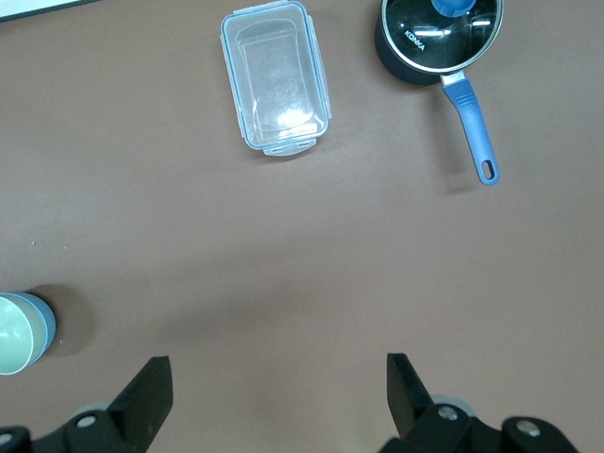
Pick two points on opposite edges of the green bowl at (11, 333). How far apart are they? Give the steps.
Physical size ≈ 11.1 cm
Opposite edges: (24, 299), (24, 368)
Size in pixels = 368 - 299 = 69 px
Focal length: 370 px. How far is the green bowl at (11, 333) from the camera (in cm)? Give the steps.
Distance = focal length * physical size / size in pixels = 370 * 11.1 / 69 = 59.5 cm
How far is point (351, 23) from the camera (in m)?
0.59
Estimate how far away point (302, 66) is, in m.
0.54
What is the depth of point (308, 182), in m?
0.62
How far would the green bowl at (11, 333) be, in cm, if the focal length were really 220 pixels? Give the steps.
Distance = focal length * physical size / size in pixels = 220 * 11.1 / 69 = 35.4 cm
